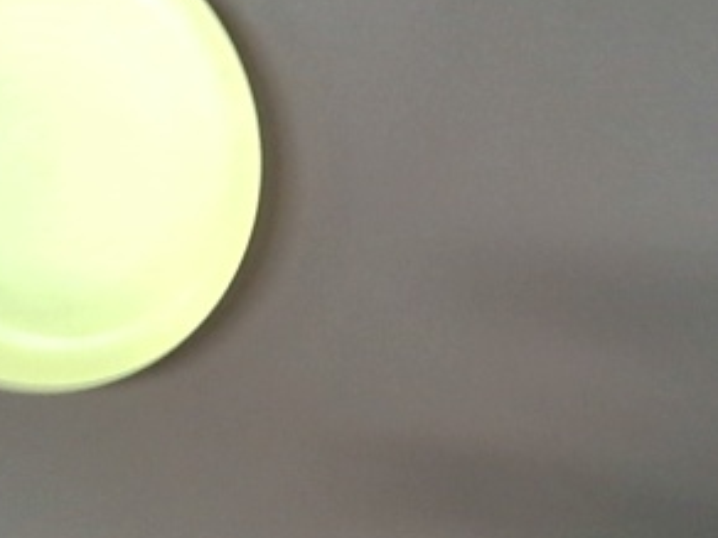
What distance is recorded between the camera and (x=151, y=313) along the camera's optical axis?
0.371 m

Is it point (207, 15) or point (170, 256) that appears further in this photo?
point (170, 256)

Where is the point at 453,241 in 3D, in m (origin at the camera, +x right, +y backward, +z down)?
(0.036, -0.365, -0.010)

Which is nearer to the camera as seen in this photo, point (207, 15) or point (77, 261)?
point (207, 15)

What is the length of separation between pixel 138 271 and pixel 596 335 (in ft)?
0.588

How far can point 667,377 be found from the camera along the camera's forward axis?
1.208ft

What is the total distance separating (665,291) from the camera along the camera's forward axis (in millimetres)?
362

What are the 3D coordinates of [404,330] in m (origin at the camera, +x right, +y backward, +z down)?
(0.018, -0.373, 0.024)

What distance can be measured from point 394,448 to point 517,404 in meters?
0.053

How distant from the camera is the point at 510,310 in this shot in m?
0.368

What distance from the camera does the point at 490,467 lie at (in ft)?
1.251

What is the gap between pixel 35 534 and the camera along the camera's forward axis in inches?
15.94

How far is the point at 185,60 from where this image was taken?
354 mm

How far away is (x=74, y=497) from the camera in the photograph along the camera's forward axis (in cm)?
40.0

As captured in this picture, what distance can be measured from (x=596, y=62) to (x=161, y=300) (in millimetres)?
186

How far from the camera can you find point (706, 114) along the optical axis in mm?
348

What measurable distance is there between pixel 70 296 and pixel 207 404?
0.228 ft

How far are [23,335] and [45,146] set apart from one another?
7.6 centimetres

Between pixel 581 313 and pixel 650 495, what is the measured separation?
82 millimetres

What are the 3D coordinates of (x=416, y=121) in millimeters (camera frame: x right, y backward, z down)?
(21, -357, -54)

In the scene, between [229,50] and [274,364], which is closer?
[229,50]
